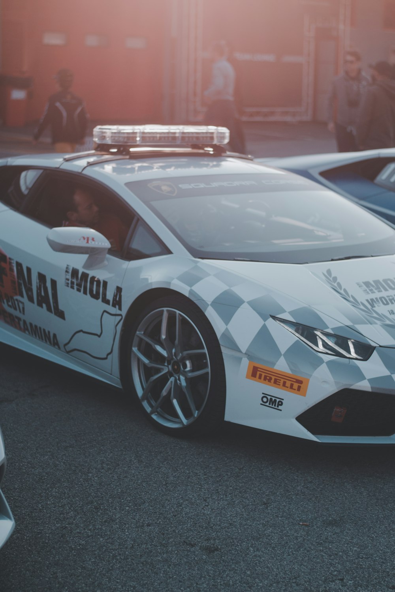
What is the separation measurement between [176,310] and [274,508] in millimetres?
1012

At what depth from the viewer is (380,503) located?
3.00 meters

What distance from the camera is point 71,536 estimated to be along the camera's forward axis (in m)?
2.73

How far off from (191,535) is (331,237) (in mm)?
1964

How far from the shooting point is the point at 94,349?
400cm

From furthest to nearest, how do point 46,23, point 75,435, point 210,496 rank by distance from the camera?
1. point 46,23
2. point 75,435
3. point 210,496

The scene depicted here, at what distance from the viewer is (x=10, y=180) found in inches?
190

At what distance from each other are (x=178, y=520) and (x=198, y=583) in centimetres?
41

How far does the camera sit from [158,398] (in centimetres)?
370

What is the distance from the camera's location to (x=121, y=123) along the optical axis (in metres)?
23.4

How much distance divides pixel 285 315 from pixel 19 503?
128 cm

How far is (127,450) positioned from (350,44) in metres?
24.8

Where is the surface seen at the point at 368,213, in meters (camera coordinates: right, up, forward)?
(0.99, 0.48, 4.55)

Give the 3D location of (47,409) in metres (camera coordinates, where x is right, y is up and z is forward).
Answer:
(-0.76, -0.58, 3.98)

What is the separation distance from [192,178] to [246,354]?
1.38 meters

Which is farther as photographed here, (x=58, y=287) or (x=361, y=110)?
(x=361, y=110)

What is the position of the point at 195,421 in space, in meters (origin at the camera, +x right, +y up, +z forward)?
(-0.01, -0.56, 3.49)

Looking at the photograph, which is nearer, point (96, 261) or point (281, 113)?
point (96, 261)

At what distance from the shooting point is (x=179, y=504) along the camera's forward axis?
9.77 ft

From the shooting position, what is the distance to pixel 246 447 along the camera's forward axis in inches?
138

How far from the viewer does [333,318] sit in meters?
3.22

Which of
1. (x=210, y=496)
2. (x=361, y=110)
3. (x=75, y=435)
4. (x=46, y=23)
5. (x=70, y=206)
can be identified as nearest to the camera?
(x=210, y=496)

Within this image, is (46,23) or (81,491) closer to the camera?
(81,491)
